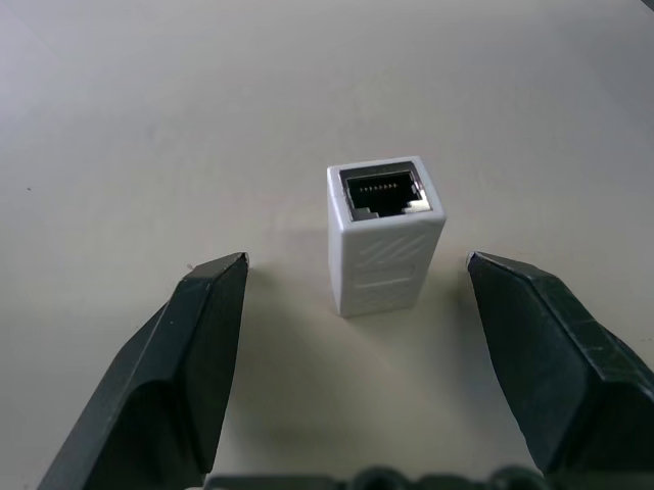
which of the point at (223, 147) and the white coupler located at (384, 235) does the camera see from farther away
the point at (223, 147)
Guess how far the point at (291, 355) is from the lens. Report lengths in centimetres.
9.5 centimetres
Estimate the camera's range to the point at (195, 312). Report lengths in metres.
0.068 metres
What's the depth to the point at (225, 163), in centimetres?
12.9 centimetres
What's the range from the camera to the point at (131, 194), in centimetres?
12.3 centimetres
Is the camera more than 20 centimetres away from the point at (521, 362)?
nope
